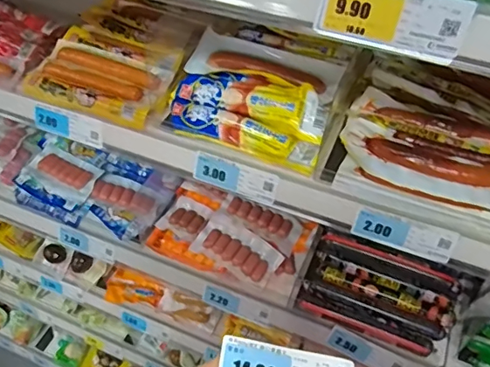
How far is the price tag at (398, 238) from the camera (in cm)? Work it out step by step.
Edges: (354, 221), (453, 249)
True span ≈ 10.8 cm
Apparent span = √((453 - 354)² + (249 - 221)²) = 103 px
Focal length ≈ 500 px
Depth = focal length × true span / apparent span = 500 × 10.8 / 103 = 52.4 cm
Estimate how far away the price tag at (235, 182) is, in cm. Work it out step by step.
Edges: (194, 165), (276, 191)
True span ≈ 9.8 cm
Apparent span = √((276 - 194)² + (191 - 165)²) = 86 px
Depth = focal length × true span / apparent span = 500 × 9.8 / 86 = 57.0 cm
